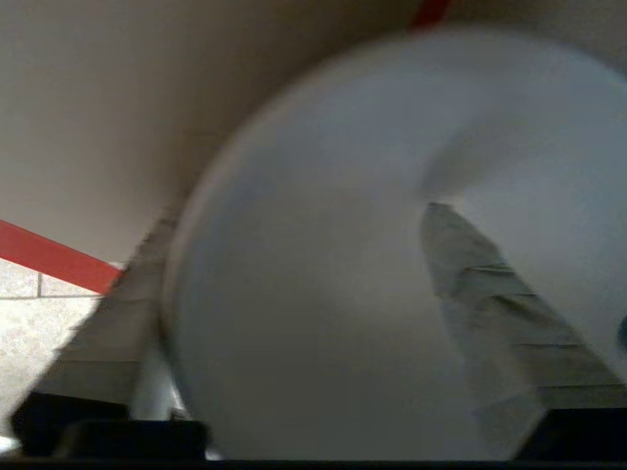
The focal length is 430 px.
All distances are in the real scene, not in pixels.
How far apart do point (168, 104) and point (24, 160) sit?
39 millimetres

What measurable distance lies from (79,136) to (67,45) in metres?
0.02

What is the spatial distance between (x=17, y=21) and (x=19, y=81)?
13 millimetres

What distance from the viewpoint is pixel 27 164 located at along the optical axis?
100 mm

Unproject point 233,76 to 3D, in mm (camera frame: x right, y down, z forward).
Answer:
(-23, -46, 121)

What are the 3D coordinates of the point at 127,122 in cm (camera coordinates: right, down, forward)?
(-5.0, -3.0, 11.0)

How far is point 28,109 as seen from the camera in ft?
0.32

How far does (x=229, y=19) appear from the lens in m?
0.12

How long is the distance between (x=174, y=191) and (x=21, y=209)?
3.9 cm

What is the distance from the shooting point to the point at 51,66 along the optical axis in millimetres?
97

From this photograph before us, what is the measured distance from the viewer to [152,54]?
0.11 m

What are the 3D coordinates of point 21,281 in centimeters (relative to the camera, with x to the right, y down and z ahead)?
(-39.7, 6.4, 54.0)

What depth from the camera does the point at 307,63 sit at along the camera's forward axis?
131mm

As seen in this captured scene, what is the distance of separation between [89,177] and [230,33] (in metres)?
0.06

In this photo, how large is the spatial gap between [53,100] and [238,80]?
4.9 cm

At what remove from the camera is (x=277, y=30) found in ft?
0.41

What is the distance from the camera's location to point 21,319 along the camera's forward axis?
21.70 inches

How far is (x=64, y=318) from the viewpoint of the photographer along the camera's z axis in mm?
581
